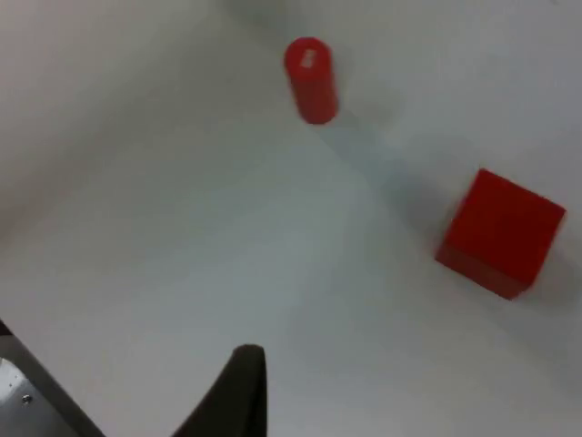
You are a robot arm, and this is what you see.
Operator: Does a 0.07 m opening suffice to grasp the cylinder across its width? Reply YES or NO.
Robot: YES
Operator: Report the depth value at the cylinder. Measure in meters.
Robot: 0.327
